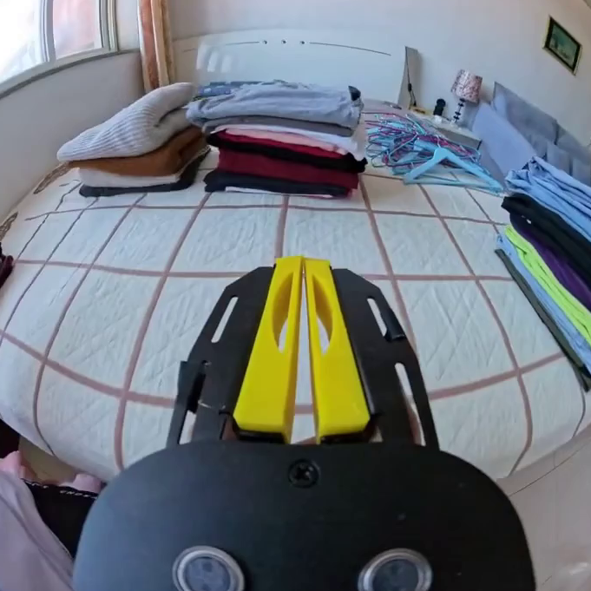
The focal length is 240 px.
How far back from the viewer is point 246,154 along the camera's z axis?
0.448m

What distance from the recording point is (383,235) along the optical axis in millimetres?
438

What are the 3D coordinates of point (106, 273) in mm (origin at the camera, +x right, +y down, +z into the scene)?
(-339, -38, 361)

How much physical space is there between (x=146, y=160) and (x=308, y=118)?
37.9 cm

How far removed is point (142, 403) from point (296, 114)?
48.1 cm

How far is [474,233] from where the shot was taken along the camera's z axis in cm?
46.5

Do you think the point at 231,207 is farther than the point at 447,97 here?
No

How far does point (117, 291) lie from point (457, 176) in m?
0.973

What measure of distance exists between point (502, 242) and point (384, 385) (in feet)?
1.955

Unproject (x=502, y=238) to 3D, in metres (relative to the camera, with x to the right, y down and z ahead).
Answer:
(0.479, -0.133, 0.428)

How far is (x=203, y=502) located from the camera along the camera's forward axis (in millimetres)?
39

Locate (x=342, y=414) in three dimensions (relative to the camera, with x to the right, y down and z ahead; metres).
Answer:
(0.013, 0.033, 0.062)

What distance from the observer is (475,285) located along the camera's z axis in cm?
37.0

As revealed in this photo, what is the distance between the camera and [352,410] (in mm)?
63

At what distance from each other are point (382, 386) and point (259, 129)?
1.592 feet

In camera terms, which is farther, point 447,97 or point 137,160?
point 447,97

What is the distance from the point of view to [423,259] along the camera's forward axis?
1.321 ft

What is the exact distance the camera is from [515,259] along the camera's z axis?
39.4cm

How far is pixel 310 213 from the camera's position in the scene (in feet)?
1.541

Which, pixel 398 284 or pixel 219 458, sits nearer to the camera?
pixel 219 458

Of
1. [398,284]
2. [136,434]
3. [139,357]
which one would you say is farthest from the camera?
[398,284]

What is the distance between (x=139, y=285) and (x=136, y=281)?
0.043 feet

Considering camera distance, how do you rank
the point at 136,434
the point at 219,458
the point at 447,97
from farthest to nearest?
1. the point at 447,97
2. the point at 136,434
3. the point at 219,458
